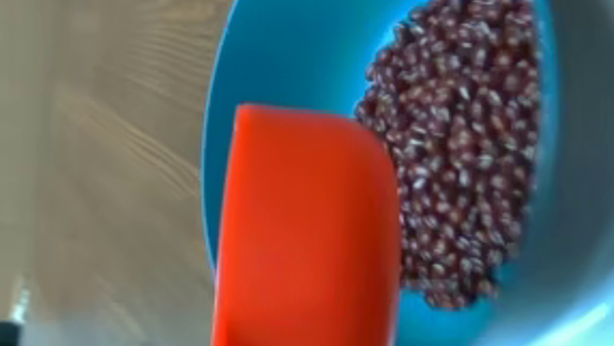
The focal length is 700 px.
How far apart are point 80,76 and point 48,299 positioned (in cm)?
29.3

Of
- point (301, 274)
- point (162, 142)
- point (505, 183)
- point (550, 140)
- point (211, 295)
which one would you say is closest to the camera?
point (301, 274)

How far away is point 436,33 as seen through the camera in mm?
257

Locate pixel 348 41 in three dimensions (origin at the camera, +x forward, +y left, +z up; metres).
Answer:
(0.287, -0.016, 0.052)

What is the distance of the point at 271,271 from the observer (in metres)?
0.11

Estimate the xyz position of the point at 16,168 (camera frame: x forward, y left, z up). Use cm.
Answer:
(94.6, 41.3, 0.7)

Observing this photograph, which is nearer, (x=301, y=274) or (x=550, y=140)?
(x=301, y=274)

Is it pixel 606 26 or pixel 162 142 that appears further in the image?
pixel 162 142

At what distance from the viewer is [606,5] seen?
0.613 feet

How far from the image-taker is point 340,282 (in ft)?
0.37

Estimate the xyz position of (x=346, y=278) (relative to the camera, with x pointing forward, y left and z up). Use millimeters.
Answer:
(115, -6, -17)

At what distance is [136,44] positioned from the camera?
0.67 metres

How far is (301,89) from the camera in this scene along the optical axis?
0.29 meters

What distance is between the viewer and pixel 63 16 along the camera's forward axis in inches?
35.97

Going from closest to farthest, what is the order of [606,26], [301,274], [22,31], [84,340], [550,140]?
[301,274]
[550,140]
[606,26]
[84,340]
[22,31]

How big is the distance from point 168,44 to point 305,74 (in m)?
0.34

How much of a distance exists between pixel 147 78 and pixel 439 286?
17.56 inches

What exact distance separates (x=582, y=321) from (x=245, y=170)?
0.452ft

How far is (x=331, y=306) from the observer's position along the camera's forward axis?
0.11 meters

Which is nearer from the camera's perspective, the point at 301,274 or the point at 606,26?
the point at 301,274

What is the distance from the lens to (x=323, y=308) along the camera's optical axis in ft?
0.37

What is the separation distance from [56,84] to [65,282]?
0.27m

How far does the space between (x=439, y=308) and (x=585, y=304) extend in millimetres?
56
